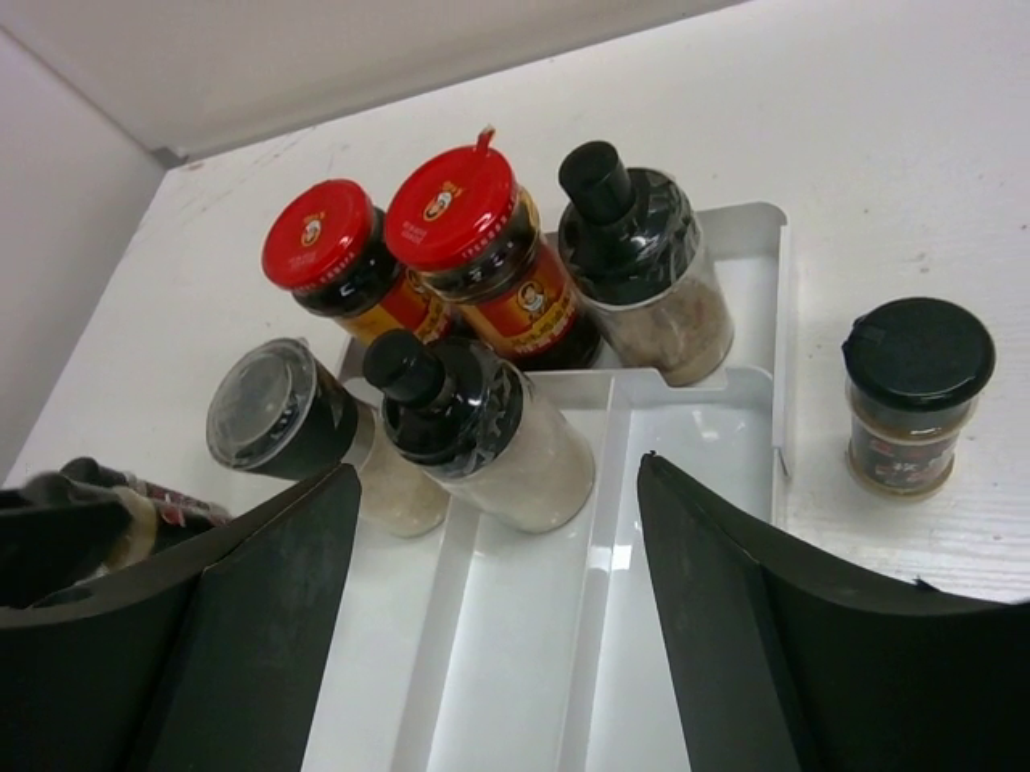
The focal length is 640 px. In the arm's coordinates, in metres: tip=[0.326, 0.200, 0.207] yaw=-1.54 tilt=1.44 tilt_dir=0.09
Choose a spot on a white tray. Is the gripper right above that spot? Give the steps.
White tray: pixel (494, 650)
Going straight down, the gripper lands at: (684, 620)
Gap right in the picture ≈ -0.096 m
Gap up in the picture ≈ -0.005 m
Picture right, in the arm's axes = (cos(yaw), sin(yaw)) = (cos(-1.54), sin(-1.54)) = (0.031, -1.000)
Picture up, in the arm's axes = (-sin(yaw), cos(yaw)) = (1.000, 0.031)
Move = gap right × picture right + gap up × picture up = -0.096 × (0.031, -1.000) + (-0.005) × (1.000, 0.031) = (-0.008, 0.096) m
New position = tip + move = (0.326, 0.200) + (-0.008, 0.096) = (0.318, 0.296) m
Distance to move = √((-0.008)² + 0.096²) = 0.096 m
Lined up (within 0.02 m)? 0.096 ≥ 0.02, so no
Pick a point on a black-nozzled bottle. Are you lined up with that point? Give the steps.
Black-nozzled bottle: pixel (462, 414)
Going straight down, the gripper lands at: (684, 620)
Gap right in the picture ≈ -0.051 m
Gap up in the picture ≈ 0.063 m
Picture right, in the arm's axes = (cos(yaw), sin(yaw)) = (cos(-1.54), sin(-1.54)) = (0.031, -1.000)
Picture up, in the arm's axes = (-sin(yaw), cos(yaw)) = (1.000, 0.031)
Move = gap right × picture right + gap up × picture up = -0.051 × (0.031, -1.000) + 0.063 × (1.000, 0.031) = (0.061, 0.053) m
New position = tip + move = (0.326, 0.200) + (0.061, 0.053) = (0.387, 0.253) m
Distance to move = √(0.061² + 0.053²) = 0.081 m
Lined up (within 0.02 m)? 0.081 ≥ 0.02, so no
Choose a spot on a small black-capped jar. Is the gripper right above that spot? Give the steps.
Small black-capped jar: pixel (918, 353)
Going straight down, the gripper lands at: (684, 620)
Gap right in the picture ≈ 0.107 m
Gap up in the picture ≈ 0.052 m
Picture right, in the arm's axes = (cos(yaw), sin(yaw)) = (cos(-1.54), sin(-1.54)) = (0.031, -1.000)
Picture up, in the arm's axes = (-sin(yaw), cos(yaw)) = (1.000, 0.031)
Move = gap right × picture right + gap up × picture up = 0.107 × (0.031, -1.000) + 0.052 × (1.000, 0.031) = (0.055, -0.105) m
New position = tip + move = (0.326, 0.200) + (0.055, -0.105) = (0.381, 0.095) m
Distance to move = √(0.055² + (-0.105)²) = 0.119 m
Lined up (within 0.02 m)? 0.119 ≥ 0.02, so no
